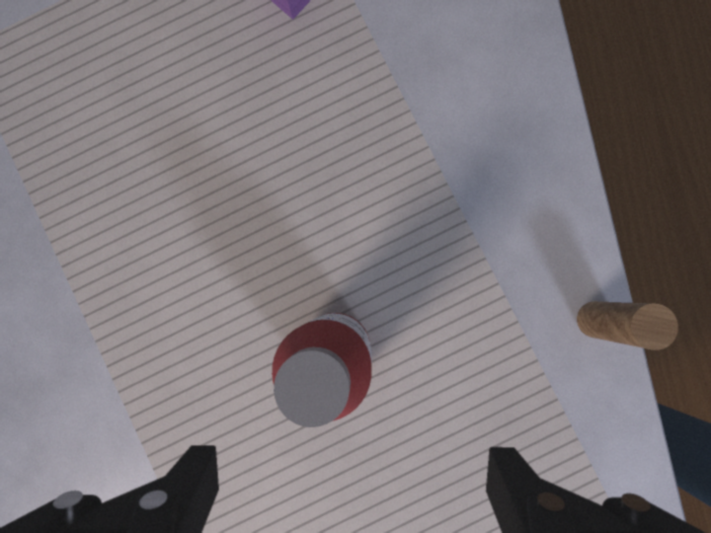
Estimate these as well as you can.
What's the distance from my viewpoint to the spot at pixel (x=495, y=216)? 0.332 metres
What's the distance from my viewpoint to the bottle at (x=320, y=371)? 0.192 metres
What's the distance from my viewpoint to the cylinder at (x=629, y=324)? 0.261 metres
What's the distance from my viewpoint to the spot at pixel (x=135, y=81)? 0.343 metres
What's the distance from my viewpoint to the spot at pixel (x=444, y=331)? 0.328 metres
